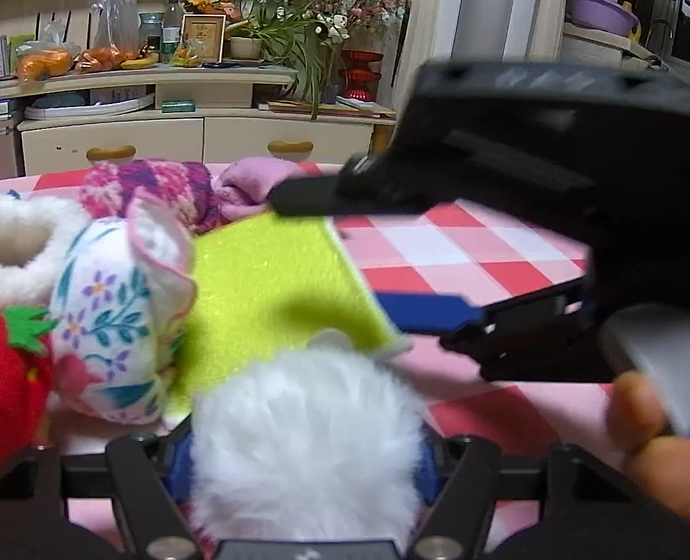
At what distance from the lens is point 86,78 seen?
99.1 centimetres

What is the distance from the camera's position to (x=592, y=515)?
61 millimetres

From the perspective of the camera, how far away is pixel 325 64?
1335 millimetres

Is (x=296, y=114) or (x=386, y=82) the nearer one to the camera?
(x=296, y=114)

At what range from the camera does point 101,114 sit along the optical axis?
1.070 meters

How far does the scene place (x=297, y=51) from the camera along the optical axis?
50.44 inches

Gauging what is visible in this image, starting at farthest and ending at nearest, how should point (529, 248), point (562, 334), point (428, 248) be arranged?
1. point (529, 248)
2. point (428, 248)
3. point (562, 334)

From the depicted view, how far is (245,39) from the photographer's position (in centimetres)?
124.3

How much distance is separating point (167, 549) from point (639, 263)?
0.468ft

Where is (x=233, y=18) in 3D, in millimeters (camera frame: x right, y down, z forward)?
(-339, -853, 1263)

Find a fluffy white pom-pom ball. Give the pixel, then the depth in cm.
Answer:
[306,444], 10.4 cm

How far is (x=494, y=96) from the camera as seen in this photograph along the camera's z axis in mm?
94

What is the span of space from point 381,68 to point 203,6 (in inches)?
26.02

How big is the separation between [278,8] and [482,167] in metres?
1.457

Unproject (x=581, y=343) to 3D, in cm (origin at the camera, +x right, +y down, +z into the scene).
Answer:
(9.2, 2.3, 15.7)

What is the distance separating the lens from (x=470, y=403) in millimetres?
192

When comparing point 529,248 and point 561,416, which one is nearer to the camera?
point 561,416

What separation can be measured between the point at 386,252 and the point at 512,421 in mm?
151
